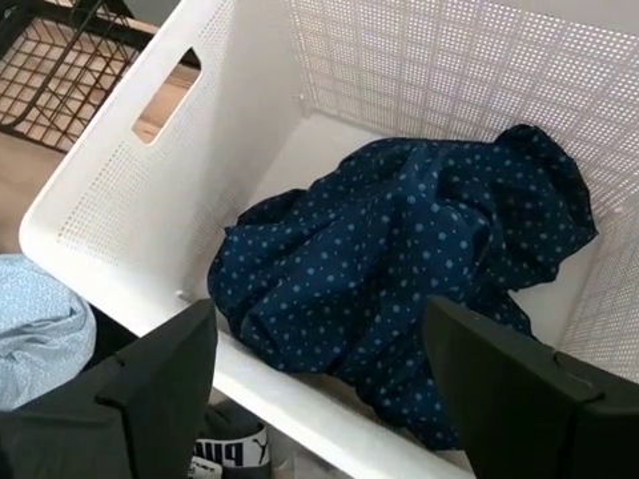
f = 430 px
How far into the scene is pixel (111, 174), counting from the camera?
~12 inches

Compared with pixel (288, 192), is the navy dotted cloth at (412, 265) closer to the camera? Yes or no?
yes

Give me the depth of pixel (593, 65).
~12 inches

Between pixel (16, 398) and pixel (575, 112), which is nearer the lens?
pixel (575, 112)

I want to know how far pixel (324, 359) is from the camera.
~13 inches

camera to pixel (365, 285) distance pls
~12 inches

